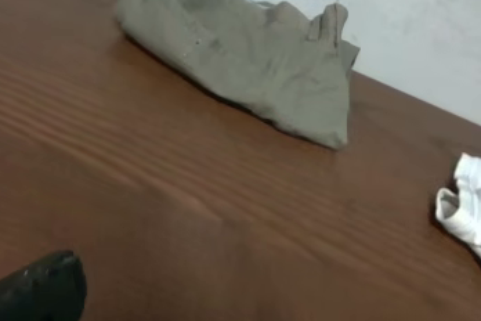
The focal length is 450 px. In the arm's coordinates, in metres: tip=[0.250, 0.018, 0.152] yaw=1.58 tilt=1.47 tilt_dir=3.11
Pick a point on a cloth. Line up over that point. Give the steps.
Cloth: at (268, 57)
Spot straight below the gripper: below the picture
Offset right in the picture ≈ 0.017 m
Offset up in the picture ≈ 0.361 m
Picture right, in the arm's axes = (cos(yaw), sin(yaw)) = (cos(1.58), sin(1.58)) = (-0.009, 1.000)
Picture up, in the arm's axes = (-sin(yaw), cos(yaw)) = (-1.000, -0.009)
Move = offset right * picture right + offset up * picture up = 0.017 * (-0.009, 1.000) + 0.361 * (-1.000, -0.009) = (-0.361, 0.014) m
Target = tip + move = (0.250, 0.018) + (-0.361, 0.014) = (-0.111, 0.032) m
Distance to move = sqrt((-0.361)^2 + 0.014^2) = 0.361 m
Lined up before moving (within 0.02 m)? 0.361 >= 0.02, so no
